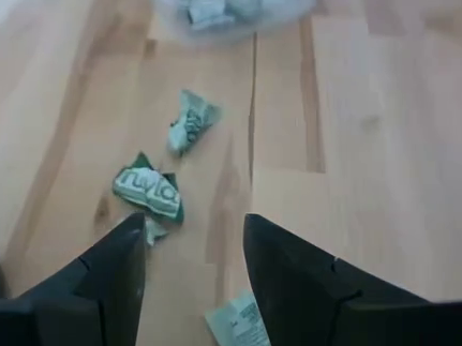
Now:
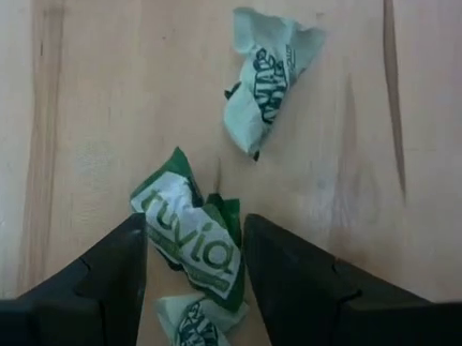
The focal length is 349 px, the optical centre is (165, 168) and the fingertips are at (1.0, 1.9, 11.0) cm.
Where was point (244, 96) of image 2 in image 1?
[180, 126]
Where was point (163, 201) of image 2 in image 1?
[135, 174]
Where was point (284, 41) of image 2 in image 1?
[203, 108]
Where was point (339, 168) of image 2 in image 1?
[218, 175]
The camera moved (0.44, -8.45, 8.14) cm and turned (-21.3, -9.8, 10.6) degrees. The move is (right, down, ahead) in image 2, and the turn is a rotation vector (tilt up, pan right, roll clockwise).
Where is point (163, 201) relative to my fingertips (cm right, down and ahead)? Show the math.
In image 1: (135, 174)
Lens distortion: small
Corrected for the turn = (135, 174) rotated by (21.3, 9.8, -10.6) degrees = (184, 39)
Parallax in y = 39 − 201 = -162 px
Pixels from centre = 39 − 168 = -129 px
Depth = (focal length × move down − pixels from centre × move ahead) ÷ parallax = (349 × (-8.45) − (-129) × 8.14) ÷ (-162) = (-2949.05 − (-1050.06)) ÷ (-162) = -1898.99 ÷ (-162) = 11.7 cm
Right of the camera = (x − centre x) × depth ÷ focal length = (163 − 165) × 11.7 ÷ 349 = -0.1 cm
Down from the camera = (y − centre y) × depth ÷ focal length = (201 − 168) × 11.7 ÷ 349 = 1.1 cm
Offset = (right, down, depth) − fingertips = (-0.1, 1.1, 11.7) − (1.0, 1.9, 11.0) = (-1.1, -0.8, 0.7) cm
Between the fingers? maybe
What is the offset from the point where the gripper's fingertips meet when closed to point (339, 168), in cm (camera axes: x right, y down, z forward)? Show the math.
In image 1: (218, 175)
Lens distortion: small
Corrected for the turn = (218, 175) rotated by (21.3, 9.8, -10.6) degrees = (275, 20)
Parallax in y = 20 − 168 = -148 px
Pixels from centre = 20 − 168 = -148 px
Depth = (focal length × move down − pixels from centre × move ahead) ÷ parallax = (349 × (-8.45) − (-148) × 8.14) ÷ (-148) = (-2949.05 − (-1204.72)) ÷ (-148) = -1744.33 ÷ (-148) = 11.8 cm
Right of the camera = (x − centre x) × depth ÷ focal length = (339 − 165) × 11.8 ÷ 349 = 5.9 cm
Down from the camera = (y − centre y) × depth ÷ focal length = (168 − 168) × 11.8 ÷ 349 = 0.0 cm
Offset = (right, down, depth) − fingertips = (5.9, 0.0, 11.8) − (1.0, 1.9, 11.0) = (4.9, -1.9, 0.8) cm
Between the fingers? maybe
